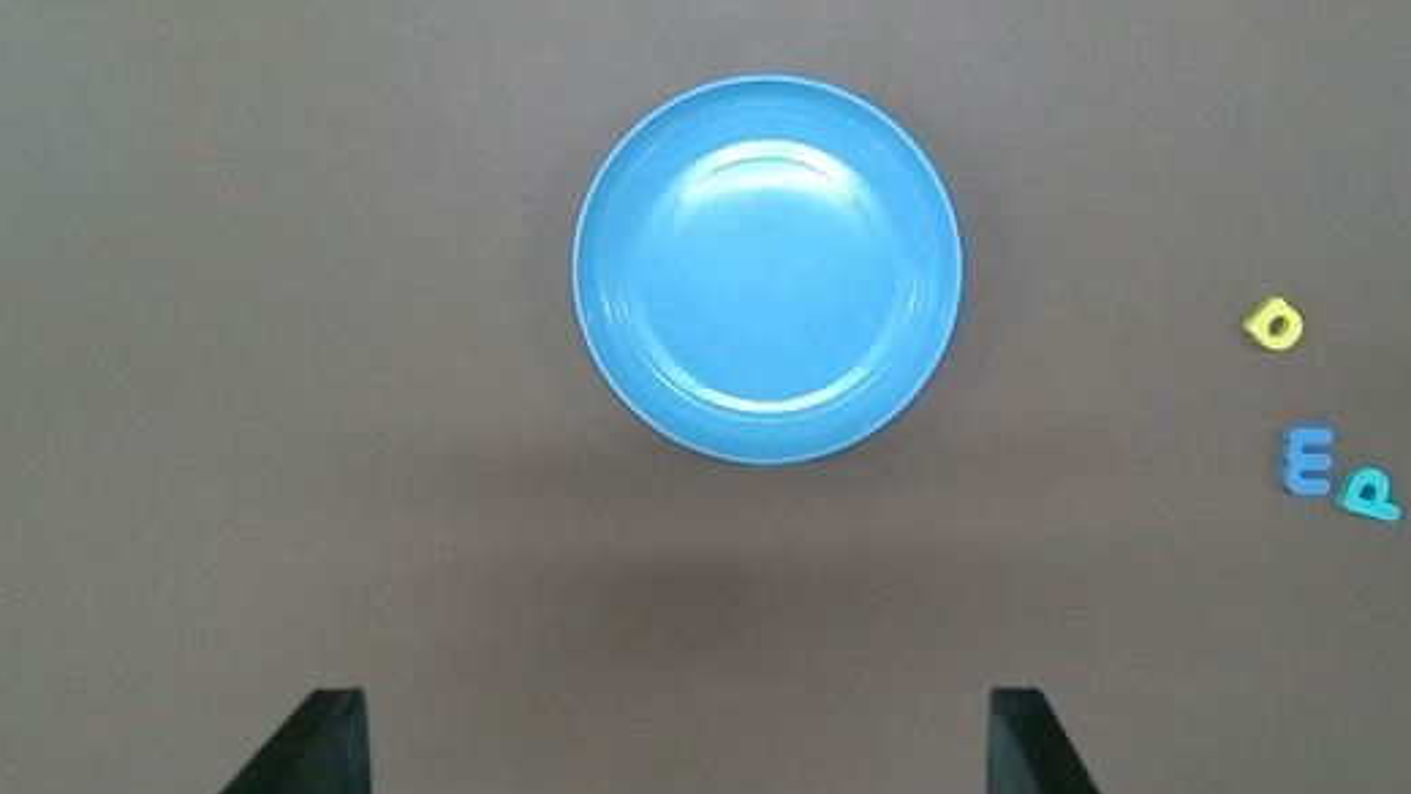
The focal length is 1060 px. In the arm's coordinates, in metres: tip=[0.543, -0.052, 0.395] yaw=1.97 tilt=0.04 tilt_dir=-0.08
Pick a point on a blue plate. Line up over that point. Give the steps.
Blue plate: pixel (768, 273)
Going straight down, the gripper lands at: (744, 337)
Gap right in the image ≈ 0.013 m
Gap up in the image ≈ 0.034 m
Image right, in the arm's axes = (cos(yaw), sin(yaw)) = (cos(1.97), sin(1.97)) = (-0.389, 0.921)
Image up, in the arm's axes = (-sin(yaw), cos(yaw)) = (-0.921, -0.389)
Move = gap right * image right + gap up * image up = 0.013 * (-0.389, 0.921) + 0.034 * (-0.921, -0.389) = (-0.036, -0.001) m
Target = tip + move = (0.543, -0.052) + (-0.036, -0.001) = (0.507, -0.053) m
Distance to move = sqrt((-0.036)^2 + (-0.001)^2) = 0.036 m
Lined up before moving (within 0.02 m)? 0.036 >= 0.02, so no
